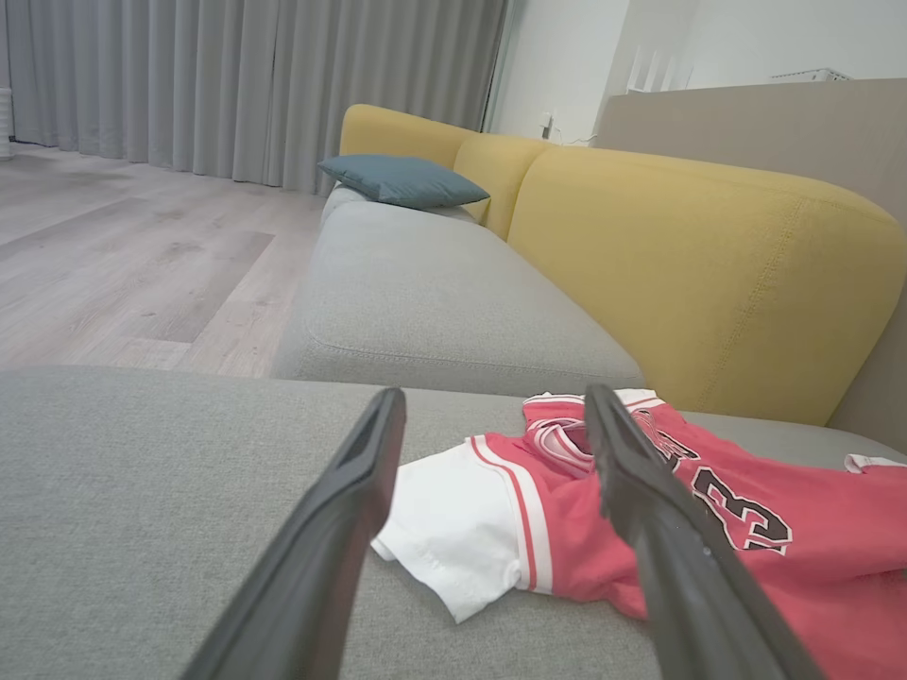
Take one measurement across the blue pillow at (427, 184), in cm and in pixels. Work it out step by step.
True size ≈ 64.0 cm
Edge pixels: (321, 167), (488, 195)
Apparent size = √((488 − 321)² + (195 − 167)²) = 169 px
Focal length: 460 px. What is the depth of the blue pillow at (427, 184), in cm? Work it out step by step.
Depth = focal length × true size ÷ apparent size = 460 × 64.0 ÷ 169 = 174.2 cm
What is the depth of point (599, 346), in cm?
76.6
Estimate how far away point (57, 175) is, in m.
2.28
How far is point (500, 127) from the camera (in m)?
3.04
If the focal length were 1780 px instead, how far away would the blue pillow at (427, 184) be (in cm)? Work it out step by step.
Depth = focal length × true size ÷ apparent size = 1780 × 64.0 ÷ 169 = 674.1 cm
